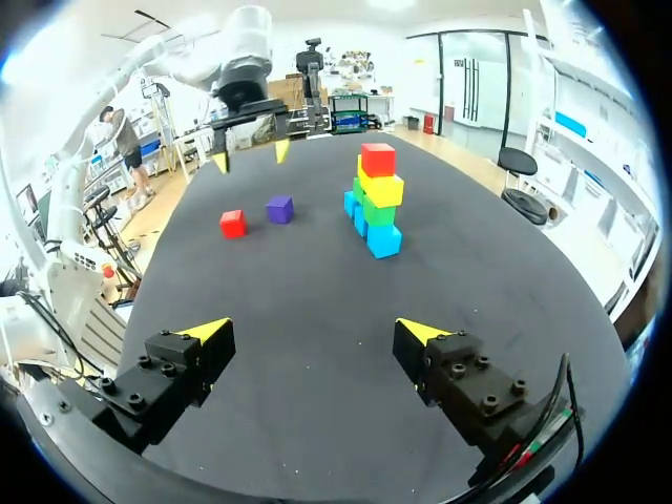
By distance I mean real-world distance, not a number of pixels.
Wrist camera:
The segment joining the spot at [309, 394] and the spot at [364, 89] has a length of 193in.
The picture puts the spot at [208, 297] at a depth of 9in.
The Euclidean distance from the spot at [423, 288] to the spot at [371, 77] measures 193in.
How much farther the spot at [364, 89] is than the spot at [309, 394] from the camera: 139in.
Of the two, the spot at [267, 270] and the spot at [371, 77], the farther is the spot at [371, 77].
